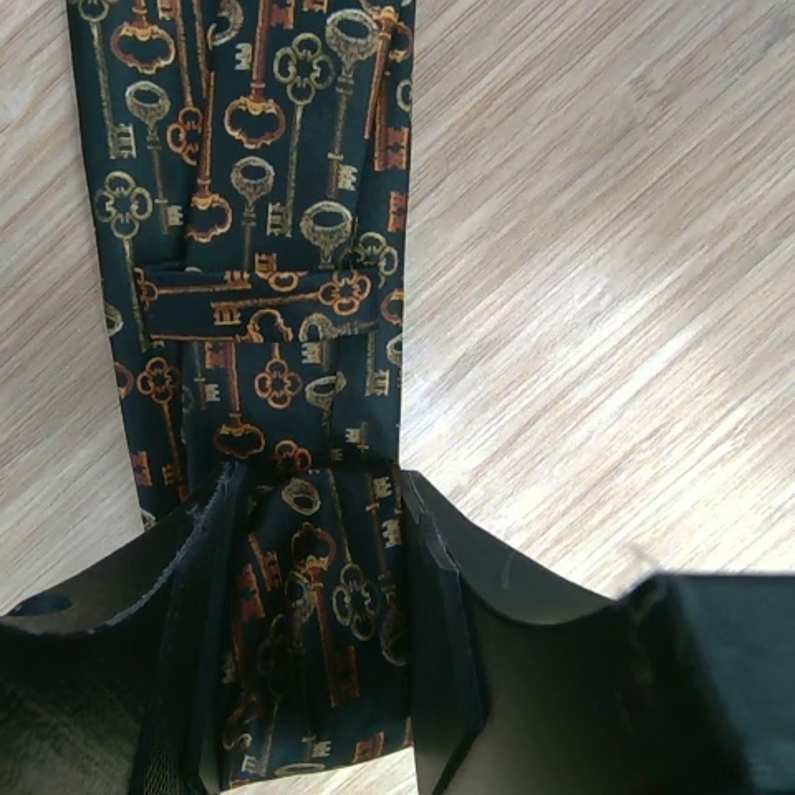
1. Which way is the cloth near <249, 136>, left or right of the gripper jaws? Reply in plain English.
To center on the cloth near <249, 136>, the arm must translate left.
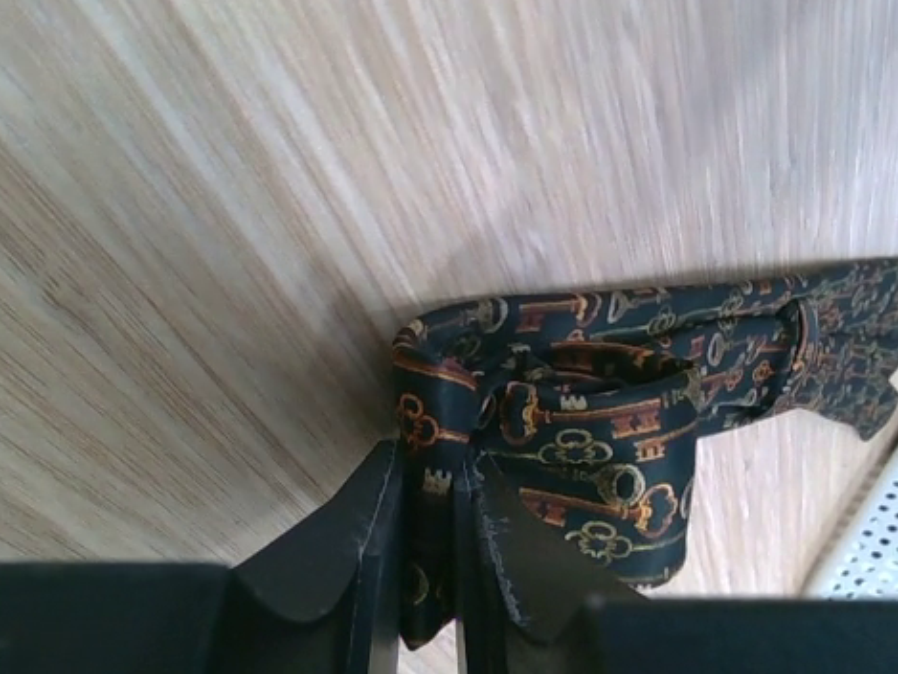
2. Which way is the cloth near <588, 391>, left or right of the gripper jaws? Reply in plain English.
To center on the cloth near <588, 391>, the arm must translate right.
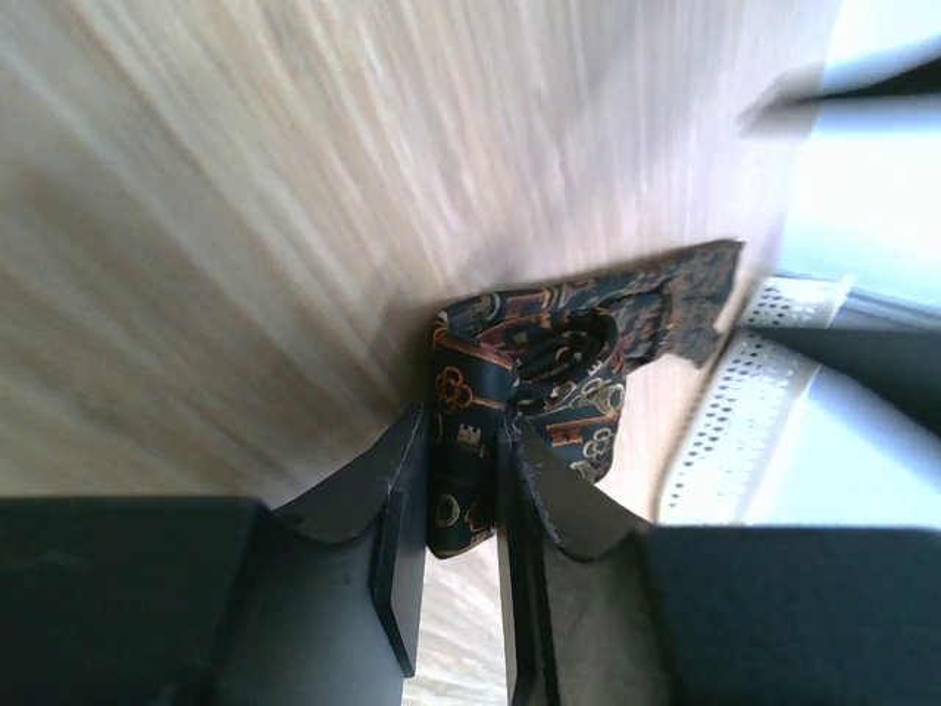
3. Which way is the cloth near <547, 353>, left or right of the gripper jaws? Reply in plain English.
To center on the cloth near <547, 353>, the arm must translate right.
